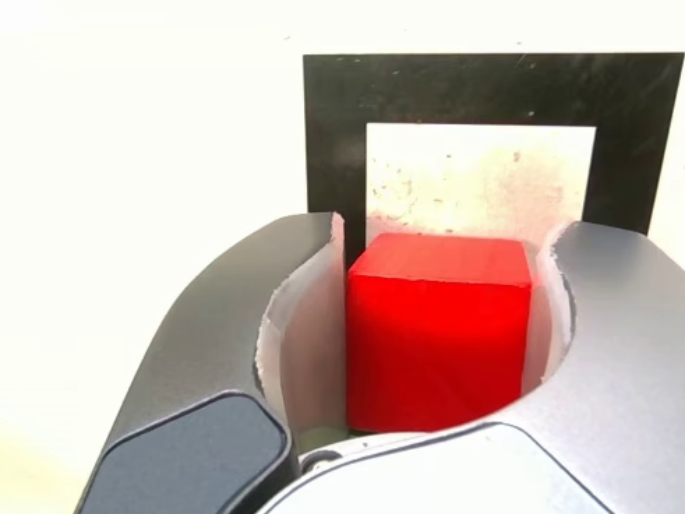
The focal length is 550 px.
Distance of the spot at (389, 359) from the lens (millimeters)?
Depth: 123 mm.

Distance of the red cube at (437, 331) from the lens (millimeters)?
Depth: 119 mm.

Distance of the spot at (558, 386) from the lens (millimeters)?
Depth: 67 mm.

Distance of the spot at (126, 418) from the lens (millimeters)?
Depth: 74 mm.

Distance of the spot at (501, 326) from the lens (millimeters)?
Depth: 115 mm.

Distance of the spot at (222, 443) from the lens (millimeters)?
Depth: 68 mm.

